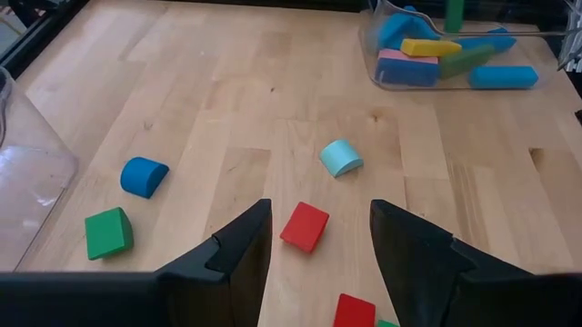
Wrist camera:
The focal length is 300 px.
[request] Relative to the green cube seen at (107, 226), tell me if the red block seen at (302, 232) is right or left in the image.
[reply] right
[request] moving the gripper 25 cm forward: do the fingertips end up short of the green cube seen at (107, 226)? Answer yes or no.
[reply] no
